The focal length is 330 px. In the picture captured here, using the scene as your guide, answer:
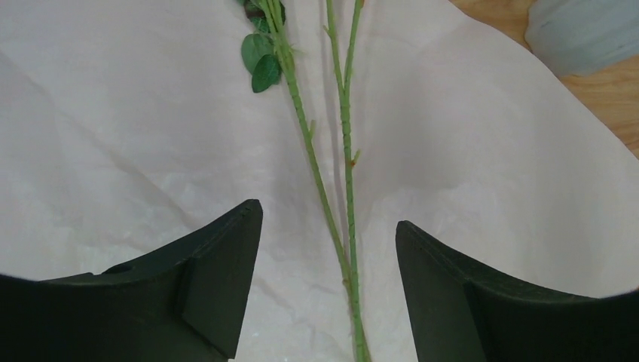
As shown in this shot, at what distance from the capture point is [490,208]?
10.77 inches

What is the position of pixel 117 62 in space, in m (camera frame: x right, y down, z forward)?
(-0.157, -0.092, 0.243)

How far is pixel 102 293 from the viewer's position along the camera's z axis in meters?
0.048

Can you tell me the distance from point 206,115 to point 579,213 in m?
0.326

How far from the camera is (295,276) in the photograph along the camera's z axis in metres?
0.252

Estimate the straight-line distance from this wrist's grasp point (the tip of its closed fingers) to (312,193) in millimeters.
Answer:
108

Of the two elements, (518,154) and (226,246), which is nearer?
(226,246)

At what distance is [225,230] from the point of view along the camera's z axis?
0.110m

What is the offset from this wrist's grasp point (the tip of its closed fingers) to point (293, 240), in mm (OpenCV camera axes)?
(-24, 25, 104)

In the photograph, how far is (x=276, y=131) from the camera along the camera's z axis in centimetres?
25.5

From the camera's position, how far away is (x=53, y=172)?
0.235m

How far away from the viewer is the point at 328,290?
0.836ft

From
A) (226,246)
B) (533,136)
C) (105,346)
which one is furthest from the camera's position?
(533,136)

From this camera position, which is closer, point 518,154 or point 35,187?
point 35,187

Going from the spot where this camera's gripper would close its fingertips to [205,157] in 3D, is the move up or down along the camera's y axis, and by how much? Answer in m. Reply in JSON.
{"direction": "up", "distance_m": 0.039}

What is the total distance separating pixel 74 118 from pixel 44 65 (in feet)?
0.143

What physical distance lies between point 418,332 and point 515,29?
29.0 centimetres

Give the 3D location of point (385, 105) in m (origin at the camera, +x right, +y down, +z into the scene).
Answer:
(0.049, -0.064, 0.266)

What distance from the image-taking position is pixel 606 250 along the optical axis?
11.15 inches

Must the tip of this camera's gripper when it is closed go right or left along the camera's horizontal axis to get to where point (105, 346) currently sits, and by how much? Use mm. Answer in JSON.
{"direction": "left", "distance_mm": 36}

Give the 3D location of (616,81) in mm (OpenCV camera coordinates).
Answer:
(266, -94, 294)

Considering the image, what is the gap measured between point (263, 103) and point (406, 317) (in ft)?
0.672

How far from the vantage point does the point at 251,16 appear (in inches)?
10.03

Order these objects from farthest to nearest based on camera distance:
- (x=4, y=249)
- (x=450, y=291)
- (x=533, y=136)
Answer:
1. (x=533, y=136)
2. (x=4, y=249)
3. (x=450, y=291)

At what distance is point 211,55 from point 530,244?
306 millimetres

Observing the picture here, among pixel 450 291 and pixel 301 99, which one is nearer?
pixel 450 291

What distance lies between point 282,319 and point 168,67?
0.212 metres
